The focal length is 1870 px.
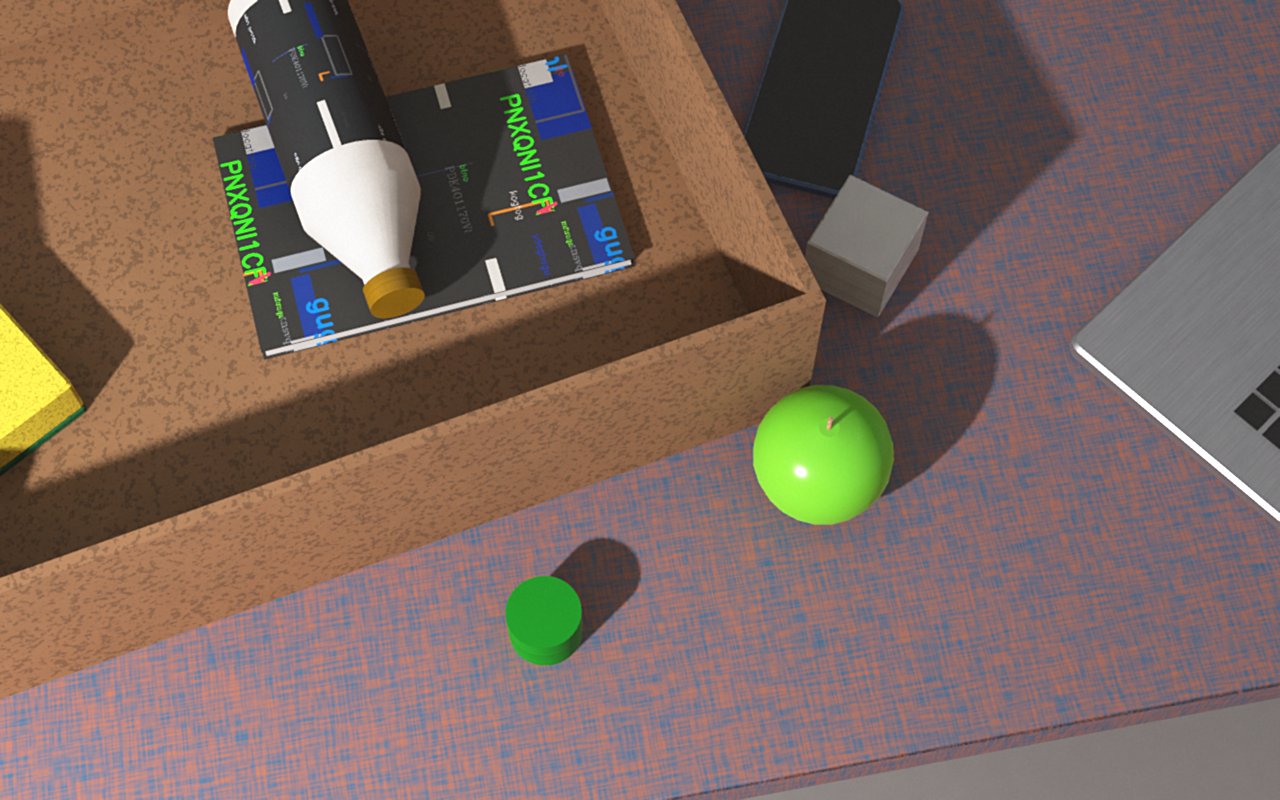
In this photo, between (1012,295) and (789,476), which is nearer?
(789,476)

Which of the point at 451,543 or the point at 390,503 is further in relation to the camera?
the point at 451,543

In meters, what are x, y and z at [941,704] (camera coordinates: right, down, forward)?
(0.152, 0.154, 0.944)

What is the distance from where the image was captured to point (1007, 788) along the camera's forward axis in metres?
1.637

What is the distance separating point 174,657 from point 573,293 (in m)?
0.291

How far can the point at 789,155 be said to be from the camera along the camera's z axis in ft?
3.533

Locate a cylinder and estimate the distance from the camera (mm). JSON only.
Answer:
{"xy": [544, 620], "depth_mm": 933}

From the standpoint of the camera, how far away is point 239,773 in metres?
0.928

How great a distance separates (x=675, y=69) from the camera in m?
1.008

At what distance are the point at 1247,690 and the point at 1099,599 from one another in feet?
0.280

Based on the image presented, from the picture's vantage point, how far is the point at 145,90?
1.102 meters

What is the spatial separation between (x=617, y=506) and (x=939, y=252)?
0.785ft

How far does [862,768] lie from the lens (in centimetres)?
94.0

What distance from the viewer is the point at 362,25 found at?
3.683ft

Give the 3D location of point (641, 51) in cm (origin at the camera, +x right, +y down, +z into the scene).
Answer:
(0.1, -19.9, 106.9)

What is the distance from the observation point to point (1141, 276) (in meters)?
1.038

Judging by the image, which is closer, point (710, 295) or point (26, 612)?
point (26, 612)

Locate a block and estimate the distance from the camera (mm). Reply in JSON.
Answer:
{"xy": [864, 245], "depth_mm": 1011}

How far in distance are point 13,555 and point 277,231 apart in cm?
22.7
